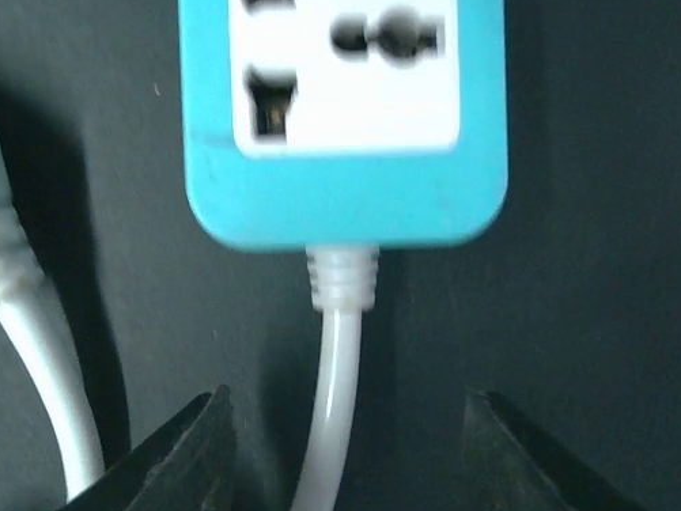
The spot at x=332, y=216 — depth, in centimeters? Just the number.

7.9

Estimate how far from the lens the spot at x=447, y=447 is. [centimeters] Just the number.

11.5

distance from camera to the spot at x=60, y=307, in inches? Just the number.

4.3

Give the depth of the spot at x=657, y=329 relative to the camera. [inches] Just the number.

4.5

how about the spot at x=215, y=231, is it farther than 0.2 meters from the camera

No

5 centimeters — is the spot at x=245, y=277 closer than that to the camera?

No

